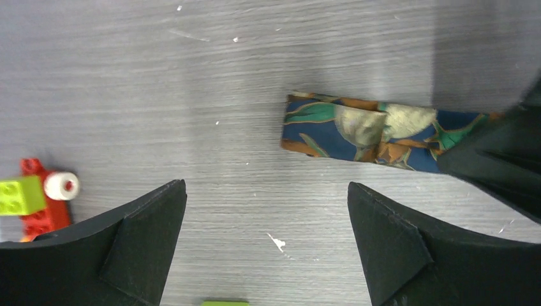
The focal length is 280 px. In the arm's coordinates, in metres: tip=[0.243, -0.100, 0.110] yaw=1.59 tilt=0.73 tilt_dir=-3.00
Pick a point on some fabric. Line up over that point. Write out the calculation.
Fabric: pixel (380, 134)
Where the gripper would land: (280, 157)
Offset right in the picture ~ 0.073 m
Offset up in the picture ~ 0.025 m
Picture right, in the arm's axes = (cos(yaw), sin(yaw)) = (cos(1.59), sin(1.59)) = (-0.019, 1.000)
Picture up, in the arm's axes = (-sin(yaw), cos(yaw)) = (-1.000, -0.019)
Move = offset right * picture right + offset up * picture up = 0.073 * (-0.019, 1.000) + 0.025 * (-1.000, -0.019) = (-0.026, 0.073) m
Target = tip + move = (0.243, -0.100) + (-0.026, 0.073) = (0.217, -0.027) m
Distance to move = sqrt((-0.026)**2 + 0.073**2) = 0.077 m
Lined up before moving (within 0.02 m)? 0.077 >= 0.02, so no
